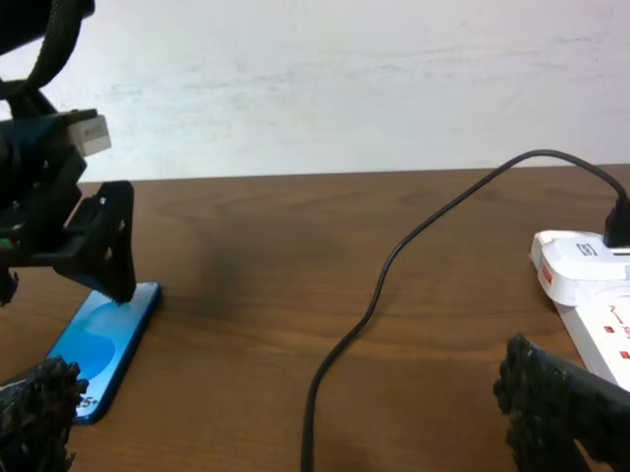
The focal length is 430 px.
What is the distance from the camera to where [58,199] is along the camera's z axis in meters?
0.207

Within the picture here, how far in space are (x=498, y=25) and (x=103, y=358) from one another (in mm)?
533

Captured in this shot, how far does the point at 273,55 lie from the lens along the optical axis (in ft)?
1.796

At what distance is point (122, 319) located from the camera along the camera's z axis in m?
0.368

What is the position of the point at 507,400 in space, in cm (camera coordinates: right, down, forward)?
(4.2, 3.6, 9.7)

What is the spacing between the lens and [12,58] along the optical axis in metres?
0.600

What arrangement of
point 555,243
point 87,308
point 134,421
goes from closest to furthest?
point 134,421 < point 555,243 < point 87,308

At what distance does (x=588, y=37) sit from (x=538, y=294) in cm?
31.6

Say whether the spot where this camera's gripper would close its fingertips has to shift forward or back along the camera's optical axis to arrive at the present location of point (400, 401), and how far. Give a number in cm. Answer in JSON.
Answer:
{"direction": "forward", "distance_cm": 19.5}

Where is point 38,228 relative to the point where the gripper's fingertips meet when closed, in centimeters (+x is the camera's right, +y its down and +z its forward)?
(-12.5, -3.8, 10.0)

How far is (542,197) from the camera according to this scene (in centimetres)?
50.9

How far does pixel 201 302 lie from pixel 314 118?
30.9 centimetres

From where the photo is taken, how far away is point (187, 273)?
1.446 ft

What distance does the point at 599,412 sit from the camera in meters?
0.071

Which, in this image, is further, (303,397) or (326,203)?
(326,203)

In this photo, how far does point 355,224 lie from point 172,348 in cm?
24.6

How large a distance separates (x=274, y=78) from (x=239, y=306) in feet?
1.070

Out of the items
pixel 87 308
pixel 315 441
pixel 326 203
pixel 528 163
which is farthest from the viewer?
pixel 528 163

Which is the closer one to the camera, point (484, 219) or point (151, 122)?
point (484, 219)

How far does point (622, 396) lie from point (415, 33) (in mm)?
518

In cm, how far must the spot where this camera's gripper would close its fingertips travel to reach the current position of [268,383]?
22.8

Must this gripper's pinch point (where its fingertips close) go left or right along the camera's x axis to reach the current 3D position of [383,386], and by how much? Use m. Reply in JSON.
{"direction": "right", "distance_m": 0.056}

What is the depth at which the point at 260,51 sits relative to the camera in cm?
54.7

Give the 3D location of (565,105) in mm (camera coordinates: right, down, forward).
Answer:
(295, -155, 531)

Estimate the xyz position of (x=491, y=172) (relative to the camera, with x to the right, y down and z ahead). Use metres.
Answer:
(0.227, -0.082, 0.573)

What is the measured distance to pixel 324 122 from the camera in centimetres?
58.3

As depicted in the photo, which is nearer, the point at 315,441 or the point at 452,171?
the point at 315,441
